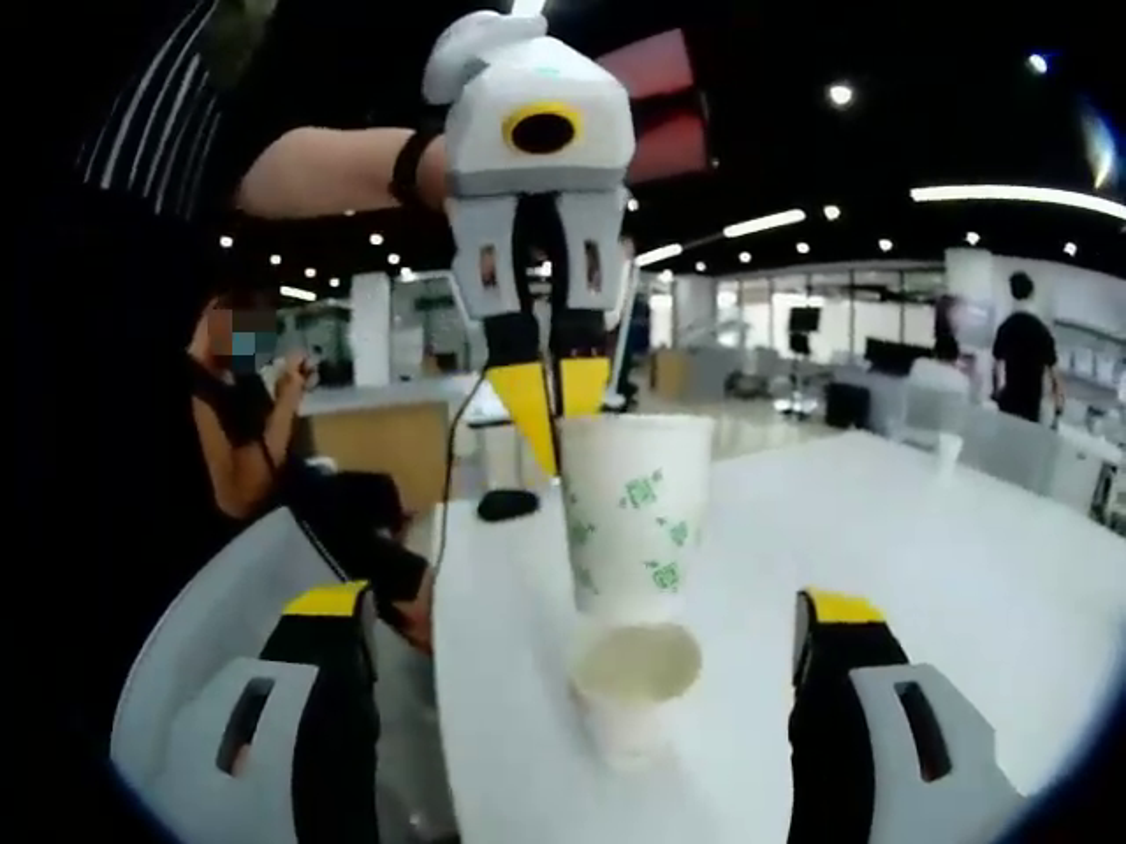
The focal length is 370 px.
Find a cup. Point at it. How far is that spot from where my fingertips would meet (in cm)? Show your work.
Where the fingertips would meet: at (613, 580), depth: about 12.8 cm
Cup: at (636, 470), depth: about 13.1 cm
Forward = object depth - fingertip depth = 13.1 - 12.8 = 0.3 cm
Right of the fingertips: about 0.8 cm
Down from the fingertips: about -4.0 cm
Distance = sqrt(forward^2 + right^2 + down^2) = sqrt(0.3^2 + 0.8^2 + (-4.0)^2) = 4.1 cm
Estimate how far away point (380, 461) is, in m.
1.808
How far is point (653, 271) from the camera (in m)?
5.602
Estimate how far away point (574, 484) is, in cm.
14.5
